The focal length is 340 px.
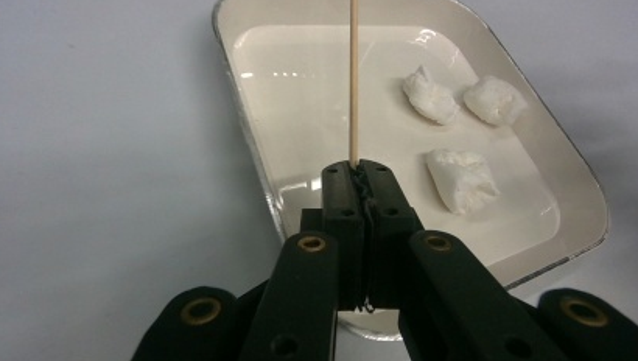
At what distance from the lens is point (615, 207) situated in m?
0.177

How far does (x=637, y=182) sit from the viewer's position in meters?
0.192

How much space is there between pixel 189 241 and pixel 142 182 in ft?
0.086

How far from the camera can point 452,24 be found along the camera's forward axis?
0.195 metres

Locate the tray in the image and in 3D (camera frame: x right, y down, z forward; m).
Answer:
[252,148], at (-0.022, -0.010, 0.111)

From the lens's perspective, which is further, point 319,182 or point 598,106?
point 598,106

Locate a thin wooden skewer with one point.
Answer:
(352,78)

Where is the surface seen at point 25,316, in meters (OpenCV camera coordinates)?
(-0.078, 0.036, 0.090)

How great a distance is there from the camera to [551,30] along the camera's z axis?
24.6 cm

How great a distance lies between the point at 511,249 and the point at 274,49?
138 mm

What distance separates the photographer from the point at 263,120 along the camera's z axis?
0.137m

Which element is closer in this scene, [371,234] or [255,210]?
[371,234]

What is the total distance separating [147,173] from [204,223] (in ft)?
0.087

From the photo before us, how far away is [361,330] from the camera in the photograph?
0.264ft

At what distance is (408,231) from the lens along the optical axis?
78 millimetres

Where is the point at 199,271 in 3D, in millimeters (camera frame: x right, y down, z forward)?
(-38, 29, 107)

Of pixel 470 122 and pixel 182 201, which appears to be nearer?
pixel 182 201

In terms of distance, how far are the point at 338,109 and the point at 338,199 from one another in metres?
0.075

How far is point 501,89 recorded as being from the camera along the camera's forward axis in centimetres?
17.2
